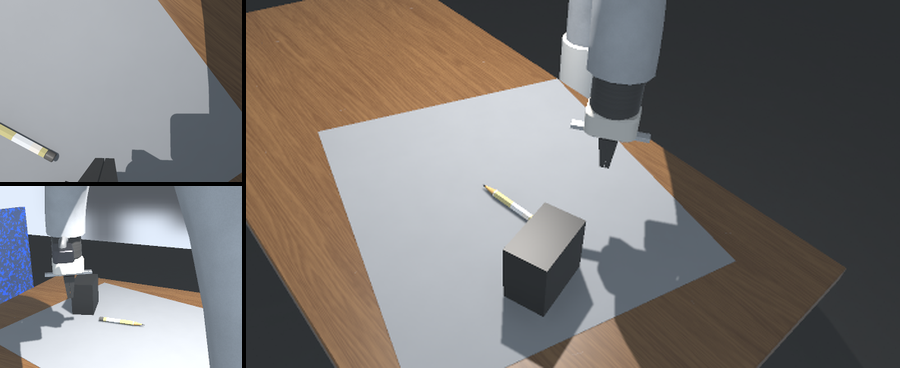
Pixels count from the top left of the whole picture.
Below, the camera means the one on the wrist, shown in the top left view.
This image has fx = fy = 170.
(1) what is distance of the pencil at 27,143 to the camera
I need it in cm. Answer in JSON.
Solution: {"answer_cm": 19.2}
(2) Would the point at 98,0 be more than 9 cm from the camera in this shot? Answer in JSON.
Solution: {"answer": true}
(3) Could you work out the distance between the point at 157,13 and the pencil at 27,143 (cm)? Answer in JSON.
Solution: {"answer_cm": 20.4}
